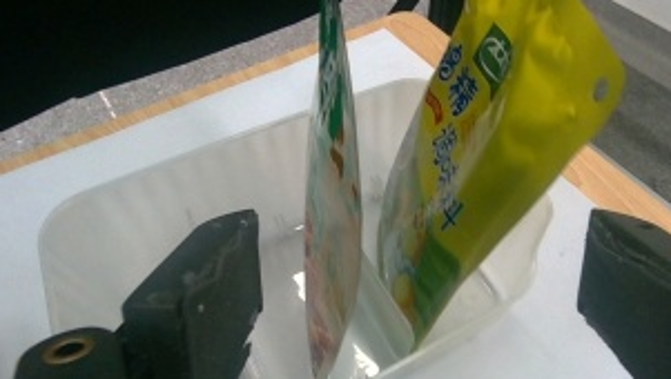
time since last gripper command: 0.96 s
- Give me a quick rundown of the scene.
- Two upright packets, one mostly yellow and one seen edge-on, stand in a translucent plastic tub. The tub sits on a white surface with a wood-coloured edge. Dark gripper fingers show at the left and right of the view.
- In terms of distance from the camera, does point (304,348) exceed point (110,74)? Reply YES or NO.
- NO.
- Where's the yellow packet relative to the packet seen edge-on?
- It's next to the edge-on packet, on its right.
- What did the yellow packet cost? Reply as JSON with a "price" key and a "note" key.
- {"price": null, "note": "can't tell the price from the photo"}
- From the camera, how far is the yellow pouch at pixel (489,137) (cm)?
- About 18.0 centimetres.
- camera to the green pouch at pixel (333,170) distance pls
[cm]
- About 16.6 centimetres.
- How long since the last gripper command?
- It's been 0.96 s since the last gripper command.
